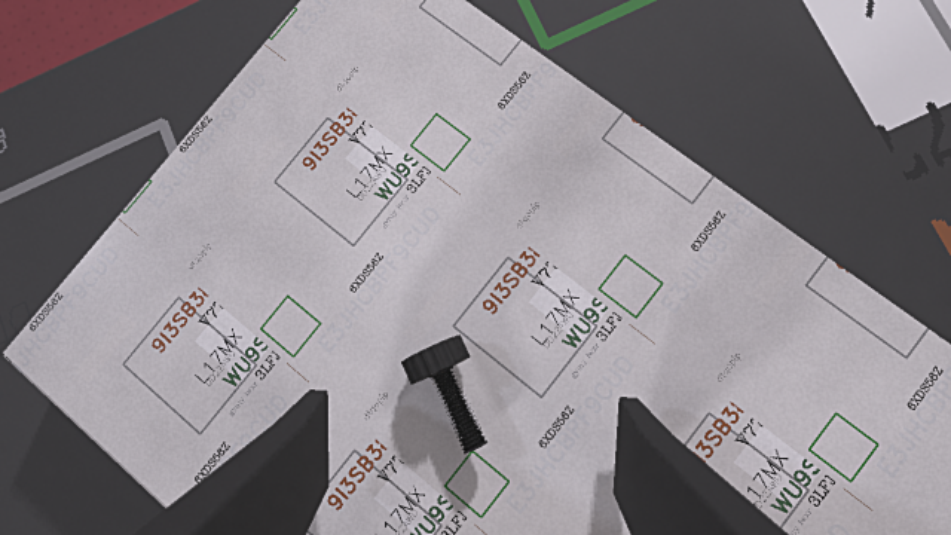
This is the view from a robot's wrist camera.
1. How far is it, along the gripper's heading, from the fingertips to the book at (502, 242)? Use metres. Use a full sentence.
The fingertips would come level with the book at (502, 242) after a forward move of 0.023 metres.
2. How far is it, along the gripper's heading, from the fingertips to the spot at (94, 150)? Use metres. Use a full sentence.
The fingertips would come level with the spot at (94, 150) after a forward move of 0.065 metres.
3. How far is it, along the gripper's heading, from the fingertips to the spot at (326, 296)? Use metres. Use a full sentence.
The fingertips would come level with the spot at (326, 296) after a forward move of 0.022 metres.
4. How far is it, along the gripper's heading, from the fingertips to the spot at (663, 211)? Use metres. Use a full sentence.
The fingertips would come level with the spot at (663, 211) after a forward move of 0.022 metres.
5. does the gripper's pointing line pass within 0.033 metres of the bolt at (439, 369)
yes
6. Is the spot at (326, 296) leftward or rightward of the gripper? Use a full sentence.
Horizontally, the spot at (326, 296) is offset from the gripper to the left.
